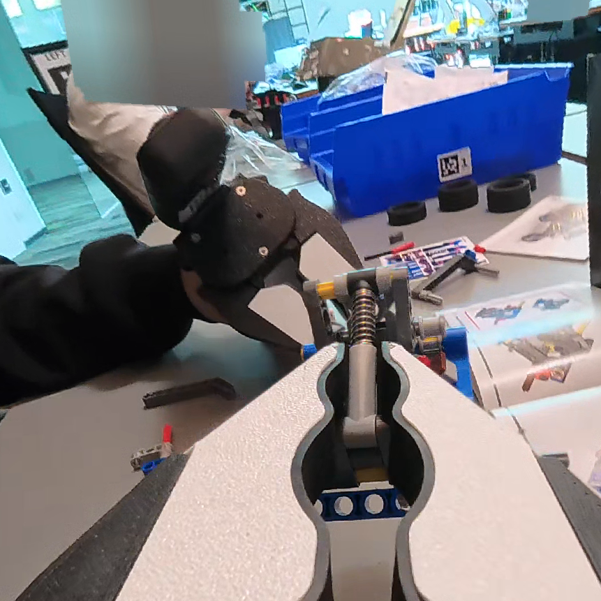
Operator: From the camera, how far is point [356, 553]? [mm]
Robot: 217 millimeters.
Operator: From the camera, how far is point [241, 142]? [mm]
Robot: 1112 millimeters.
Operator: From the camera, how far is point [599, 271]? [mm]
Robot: 357 millimeters.
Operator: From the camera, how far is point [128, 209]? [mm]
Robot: 1533 millimeters.
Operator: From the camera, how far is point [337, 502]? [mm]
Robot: 137 millimeters.
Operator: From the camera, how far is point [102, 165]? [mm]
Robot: 1385 millimeters.
